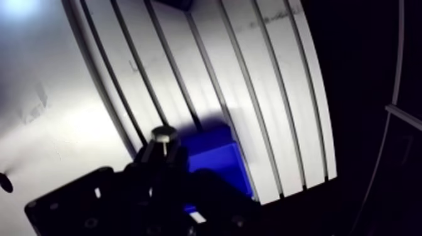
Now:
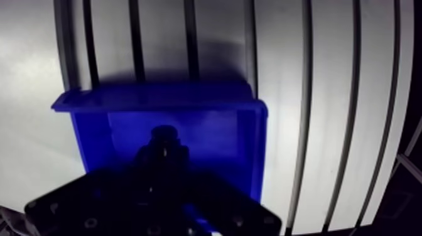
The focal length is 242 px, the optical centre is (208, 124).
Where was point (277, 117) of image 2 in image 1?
[248, 134]
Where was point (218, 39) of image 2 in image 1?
[206, 106]
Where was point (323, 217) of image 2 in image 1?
[298, 181]
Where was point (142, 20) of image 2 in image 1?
[163, 106]
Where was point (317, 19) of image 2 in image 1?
[253, 77]
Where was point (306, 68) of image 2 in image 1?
[256, 104]
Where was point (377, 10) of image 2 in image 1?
[289, 57]
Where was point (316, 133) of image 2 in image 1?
[273, 135]
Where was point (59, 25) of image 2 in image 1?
[114, 119]
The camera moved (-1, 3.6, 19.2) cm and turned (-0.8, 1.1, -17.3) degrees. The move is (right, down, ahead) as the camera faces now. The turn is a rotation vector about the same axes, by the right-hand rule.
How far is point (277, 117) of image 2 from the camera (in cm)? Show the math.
Same point in image 1: (248, 134)
Lens distortion: small
Corrected for the turn = (248, 134) rotated by (0.8, -1.1, 17.3) degrees = (239, 141)
Parallax in x = 239 − 277 = -38 px
Pixels from centre = 239 − 208 = 31 px
Depth = (focal length × move right − pixels from centre × move ahead) ÷ parallax = (242 × (-1) − 31 × 19.2) ÷ (-38) = (-242 − 595.2) ÷ (-38) = -837.2 ÷ (-38) = 22.0 cm
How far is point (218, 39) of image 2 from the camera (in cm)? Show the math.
Same point in image 1: (206, 106)
Lens distortion: too large to triangulate
Depth ≈ 19.3 cm
